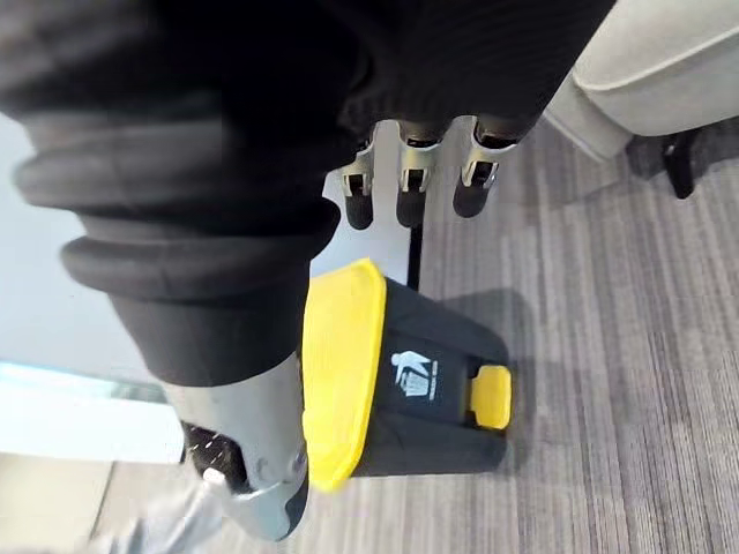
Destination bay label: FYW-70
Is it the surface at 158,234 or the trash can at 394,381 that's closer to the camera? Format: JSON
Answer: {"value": "surface at 158,234"}
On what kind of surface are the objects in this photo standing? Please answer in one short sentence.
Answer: They are standing on a grey, streaked floor with a wood-like appearance.
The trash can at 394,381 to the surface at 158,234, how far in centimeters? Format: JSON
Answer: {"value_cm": 49}
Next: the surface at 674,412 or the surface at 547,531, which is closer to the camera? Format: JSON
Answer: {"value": "surface at 674,412"}
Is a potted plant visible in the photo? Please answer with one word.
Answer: No
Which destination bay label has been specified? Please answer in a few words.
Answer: Bay FYW-70
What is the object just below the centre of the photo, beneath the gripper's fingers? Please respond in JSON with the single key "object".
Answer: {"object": "trash can"}
